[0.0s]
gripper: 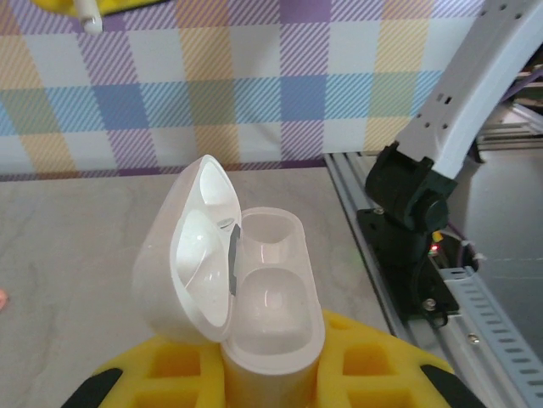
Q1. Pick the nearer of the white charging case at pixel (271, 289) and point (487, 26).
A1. the white charging case at pixel (271, 289)

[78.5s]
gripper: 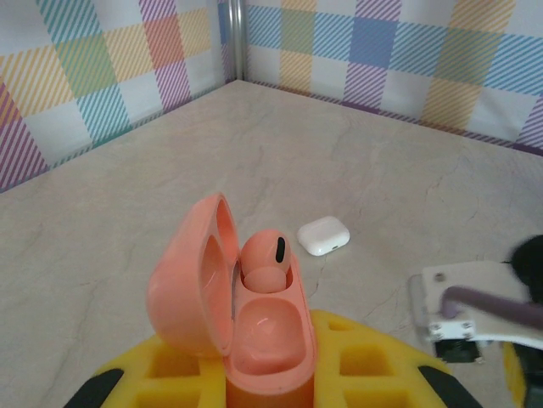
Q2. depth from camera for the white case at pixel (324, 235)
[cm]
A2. 39.1 centimetres

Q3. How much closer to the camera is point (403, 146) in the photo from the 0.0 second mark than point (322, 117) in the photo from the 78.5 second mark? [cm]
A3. 31.1 centimetres

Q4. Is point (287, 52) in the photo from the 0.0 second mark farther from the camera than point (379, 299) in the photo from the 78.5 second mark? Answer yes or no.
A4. yes

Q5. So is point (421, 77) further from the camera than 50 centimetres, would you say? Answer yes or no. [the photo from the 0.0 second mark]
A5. yes

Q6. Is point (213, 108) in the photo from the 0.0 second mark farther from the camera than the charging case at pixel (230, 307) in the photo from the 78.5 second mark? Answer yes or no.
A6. yes

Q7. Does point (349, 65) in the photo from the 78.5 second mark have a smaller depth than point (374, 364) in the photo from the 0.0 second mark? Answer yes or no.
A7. no

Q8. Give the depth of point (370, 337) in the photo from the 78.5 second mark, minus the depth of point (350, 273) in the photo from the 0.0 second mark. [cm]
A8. -36.1 centimetres

